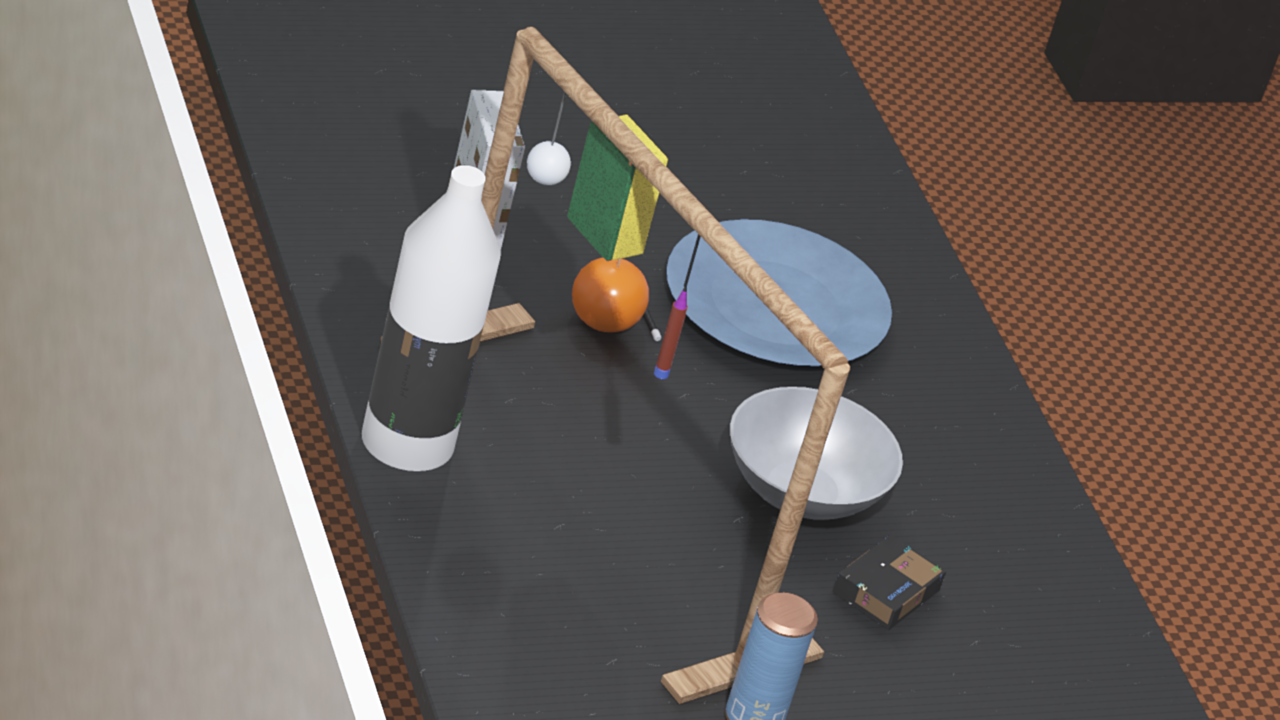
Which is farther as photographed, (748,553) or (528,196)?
(528,196)

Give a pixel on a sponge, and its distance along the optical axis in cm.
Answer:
(613,196), 339.4 cm

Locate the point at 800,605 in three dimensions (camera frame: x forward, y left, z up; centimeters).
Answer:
(326.8, -13.9, -21.2)

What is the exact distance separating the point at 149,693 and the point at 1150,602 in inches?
70.66

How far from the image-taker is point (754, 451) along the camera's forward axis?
361.1cm

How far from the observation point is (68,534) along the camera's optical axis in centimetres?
346.4

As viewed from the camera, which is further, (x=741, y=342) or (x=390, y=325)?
(x=741, y=342)

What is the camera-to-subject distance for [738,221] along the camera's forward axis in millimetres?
3890

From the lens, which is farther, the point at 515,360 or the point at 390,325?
the point at 515,360

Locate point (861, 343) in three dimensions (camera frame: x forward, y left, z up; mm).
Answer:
(3779, -222, 17)

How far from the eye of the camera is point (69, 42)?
341.3cm

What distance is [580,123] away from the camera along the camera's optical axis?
4000mm

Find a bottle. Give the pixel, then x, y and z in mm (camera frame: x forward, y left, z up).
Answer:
(433, 329), at (3402, 186, 27)

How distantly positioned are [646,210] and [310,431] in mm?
1227

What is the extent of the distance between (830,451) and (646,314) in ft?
0.822

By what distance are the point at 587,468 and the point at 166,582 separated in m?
0.577

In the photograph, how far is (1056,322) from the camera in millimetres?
5045

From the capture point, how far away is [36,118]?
11.680 ft

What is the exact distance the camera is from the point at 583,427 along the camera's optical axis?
11.837 feet
